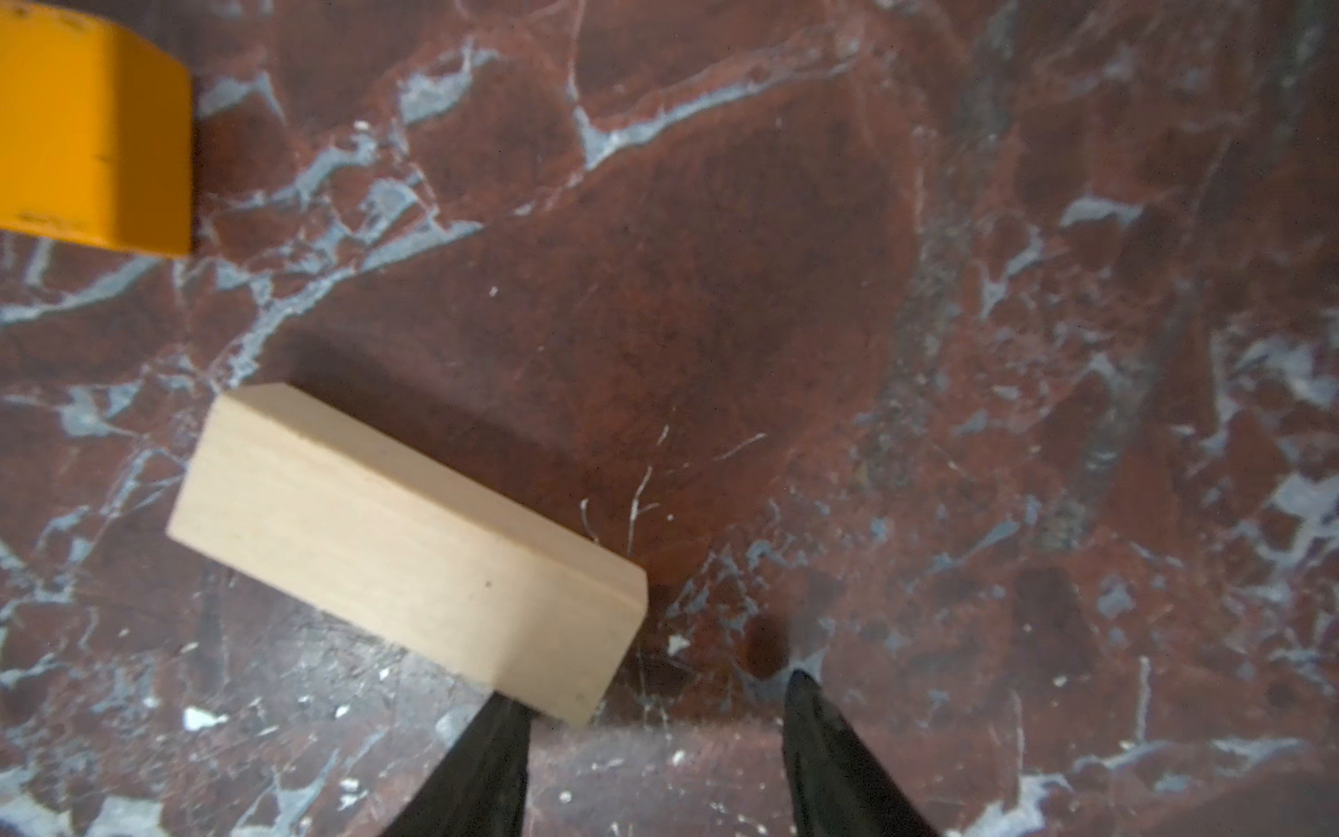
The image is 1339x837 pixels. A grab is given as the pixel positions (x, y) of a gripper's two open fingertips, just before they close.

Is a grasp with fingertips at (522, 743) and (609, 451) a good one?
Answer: Yes

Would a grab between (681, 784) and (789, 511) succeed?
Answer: No

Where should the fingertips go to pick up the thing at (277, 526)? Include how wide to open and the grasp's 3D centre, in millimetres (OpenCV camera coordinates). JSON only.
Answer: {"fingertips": [[391, 656], [498, 425]], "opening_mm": 48, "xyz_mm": [-39, 22, 89]}

